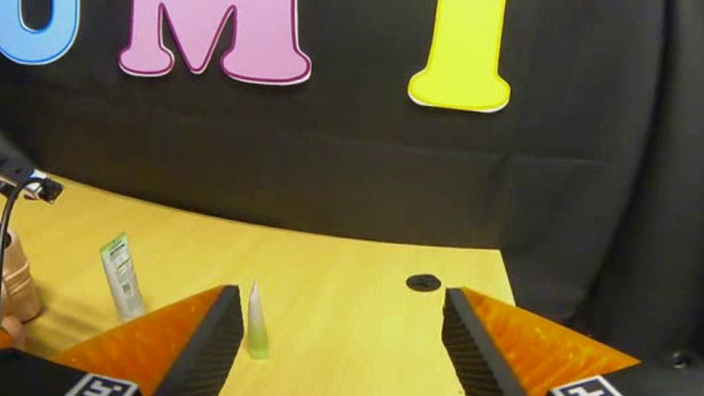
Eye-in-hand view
Estimate depth: point (610, 163). A rough figure will do.
It's about 633 mm away.
Distance, point (138, 254) to point (659, 45)? A rough figure will do.
Just about 975 mm.
What is the distance between the camera and point (659, 45)? A rough figure will do.
It's 527 mm away.
Does point (566, 68) appear closer to the camera than point (138, 254) in this picture? Yes or no?
Yes.
How far does the camera sit from point (690, 78)? A rough figure will do.
507 mm or so.
Where along the depth axis is point (473, 20), counting from the camera? A rough figure will do.
548 mm or so.
how far is it point (394, 167) to point (610, 163)
A rough figure will do.
Close to 382 mm.
Guess how far point (394, 167) is from the lens. A rough figure will do.
About 694 mm from the camera.
